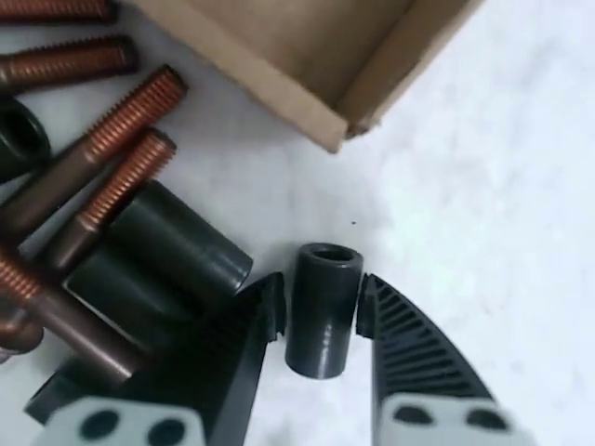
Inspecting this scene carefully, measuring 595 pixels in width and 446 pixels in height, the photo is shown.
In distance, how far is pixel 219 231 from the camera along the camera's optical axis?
0.12 meters

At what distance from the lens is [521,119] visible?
0.12 meters

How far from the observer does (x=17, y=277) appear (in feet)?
0.33

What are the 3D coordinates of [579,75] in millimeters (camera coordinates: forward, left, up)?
(118, -77, 42)

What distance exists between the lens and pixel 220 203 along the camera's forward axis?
0.393 feet

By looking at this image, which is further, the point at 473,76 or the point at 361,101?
the point at 473,76

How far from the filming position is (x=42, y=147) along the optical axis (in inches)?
4.20

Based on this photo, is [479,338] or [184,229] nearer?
[184,229]

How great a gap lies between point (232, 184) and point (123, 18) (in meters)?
0.05

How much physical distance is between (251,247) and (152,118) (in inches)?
1.74

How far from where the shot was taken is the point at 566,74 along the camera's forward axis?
11.8 cm

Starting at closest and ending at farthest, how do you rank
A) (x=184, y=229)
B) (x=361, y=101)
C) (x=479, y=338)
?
(x=361, y=101) → (x=184, y=229) → (x=479, y=338)

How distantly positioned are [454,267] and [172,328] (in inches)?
3.32

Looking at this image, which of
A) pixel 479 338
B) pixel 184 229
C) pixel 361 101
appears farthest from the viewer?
pixel 479 338

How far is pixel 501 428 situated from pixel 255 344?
5.7 cm

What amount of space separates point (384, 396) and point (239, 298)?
0.157 ft

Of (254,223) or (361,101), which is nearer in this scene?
(361,101)

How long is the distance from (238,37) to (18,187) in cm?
7.1

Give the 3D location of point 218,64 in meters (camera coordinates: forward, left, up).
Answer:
(0.069, 0.015, 0.026)

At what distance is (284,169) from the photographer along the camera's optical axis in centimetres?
11.9

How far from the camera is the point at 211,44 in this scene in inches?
2.69

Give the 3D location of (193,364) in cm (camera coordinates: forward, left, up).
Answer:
(8.9, 2.4, -3.0)

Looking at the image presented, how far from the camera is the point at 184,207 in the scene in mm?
110
